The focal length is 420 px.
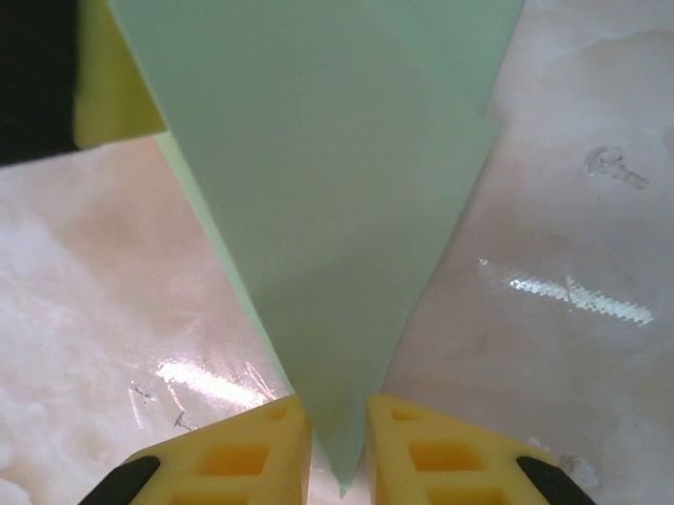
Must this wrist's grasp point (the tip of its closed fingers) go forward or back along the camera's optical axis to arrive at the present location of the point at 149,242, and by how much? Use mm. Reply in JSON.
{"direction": "forward", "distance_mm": 20}

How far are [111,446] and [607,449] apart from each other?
131mm

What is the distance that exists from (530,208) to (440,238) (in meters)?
0.021

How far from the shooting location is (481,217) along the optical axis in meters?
0.098

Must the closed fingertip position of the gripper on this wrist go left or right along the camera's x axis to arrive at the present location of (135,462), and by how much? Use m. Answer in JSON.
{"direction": "left", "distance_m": 0.031}

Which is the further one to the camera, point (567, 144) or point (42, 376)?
point (42, 376)

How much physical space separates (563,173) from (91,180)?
12.3 centimetres

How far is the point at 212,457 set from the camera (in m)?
0.069

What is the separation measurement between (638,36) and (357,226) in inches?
2.93

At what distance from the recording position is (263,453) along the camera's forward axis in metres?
0.069

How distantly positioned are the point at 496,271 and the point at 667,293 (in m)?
0.037

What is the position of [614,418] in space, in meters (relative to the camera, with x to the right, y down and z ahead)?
(0.064, 0.037, 0.095)

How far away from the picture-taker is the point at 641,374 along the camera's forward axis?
0.306 feet

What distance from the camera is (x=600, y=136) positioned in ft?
0.303

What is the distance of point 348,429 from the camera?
0.105m

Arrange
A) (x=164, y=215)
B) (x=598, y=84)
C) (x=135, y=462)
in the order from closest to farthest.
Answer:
(x=135, y=462) < (x=598, y=84) < (x=164, y=215)

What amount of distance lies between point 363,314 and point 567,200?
0.178 ft

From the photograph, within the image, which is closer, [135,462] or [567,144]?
[135,462]

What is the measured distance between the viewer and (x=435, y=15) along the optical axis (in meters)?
0.097

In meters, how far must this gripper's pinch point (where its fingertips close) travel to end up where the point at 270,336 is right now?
0.026

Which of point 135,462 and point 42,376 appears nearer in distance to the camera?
point 135,462

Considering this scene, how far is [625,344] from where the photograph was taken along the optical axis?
3.68 inches

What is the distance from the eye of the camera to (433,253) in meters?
0.100

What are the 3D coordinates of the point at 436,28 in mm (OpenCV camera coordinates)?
(23, -54, 97)

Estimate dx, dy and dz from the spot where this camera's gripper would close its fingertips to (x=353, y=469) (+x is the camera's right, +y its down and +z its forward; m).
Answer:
(0.003, 0.020, 0.014)

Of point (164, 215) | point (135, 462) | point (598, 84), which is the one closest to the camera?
point (135, 462)

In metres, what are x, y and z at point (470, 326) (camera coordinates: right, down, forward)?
(0.032, 0.017, 0.099)
